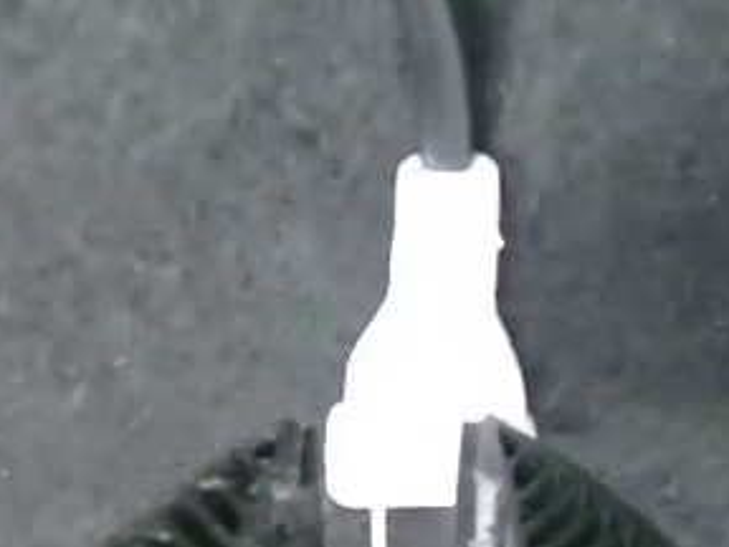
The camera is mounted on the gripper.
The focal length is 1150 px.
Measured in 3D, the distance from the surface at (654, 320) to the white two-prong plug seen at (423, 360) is 0.025 metres.
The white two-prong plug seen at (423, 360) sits 0.114 metres from the camera.
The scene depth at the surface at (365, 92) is 0.108 metres.
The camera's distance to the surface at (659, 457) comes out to 0.129 metres.
